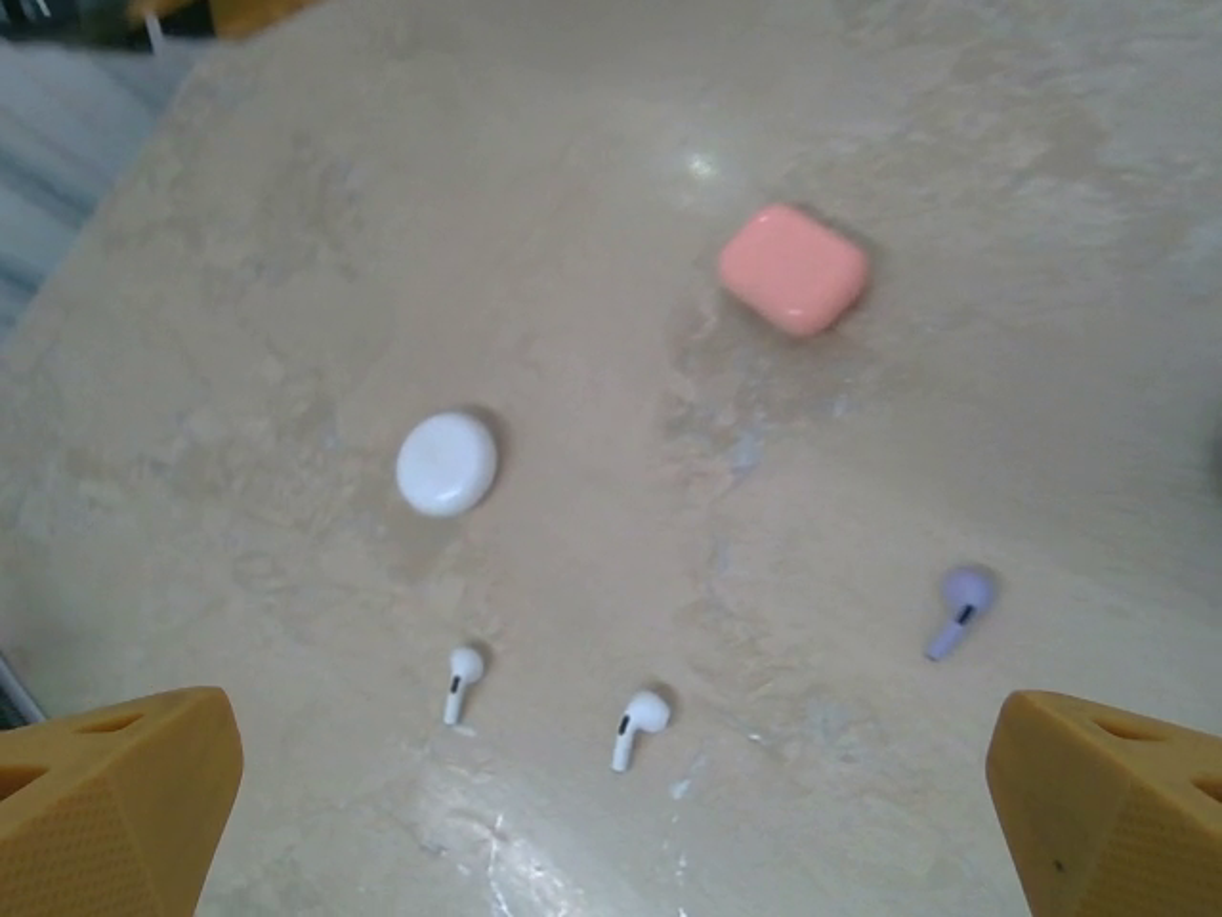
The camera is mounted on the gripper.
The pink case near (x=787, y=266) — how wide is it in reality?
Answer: 5.7 centimetres
